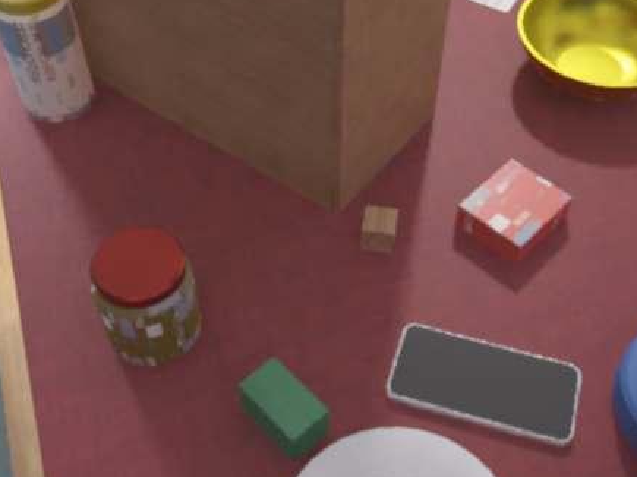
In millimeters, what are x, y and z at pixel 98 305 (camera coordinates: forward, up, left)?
(662, -51, 167)

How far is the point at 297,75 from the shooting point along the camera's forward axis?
0.714 m

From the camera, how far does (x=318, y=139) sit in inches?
29.74

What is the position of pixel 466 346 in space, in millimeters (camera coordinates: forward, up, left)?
(716, -90, -124)

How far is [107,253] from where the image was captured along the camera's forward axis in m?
0.667

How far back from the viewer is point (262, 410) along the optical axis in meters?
0.649

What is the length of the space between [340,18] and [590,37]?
450 millimetres

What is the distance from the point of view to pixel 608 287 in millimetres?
763

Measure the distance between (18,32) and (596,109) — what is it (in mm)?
589

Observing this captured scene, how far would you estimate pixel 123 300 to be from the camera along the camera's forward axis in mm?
642

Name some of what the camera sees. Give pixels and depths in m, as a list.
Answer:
- jar (41, 41): 0.808 m
- bowl (601, 40): 0.970 m
- phone (485, 384): 0.694 m

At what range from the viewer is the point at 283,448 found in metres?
0.662

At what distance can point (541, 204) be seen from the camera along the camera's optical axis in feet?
2.586
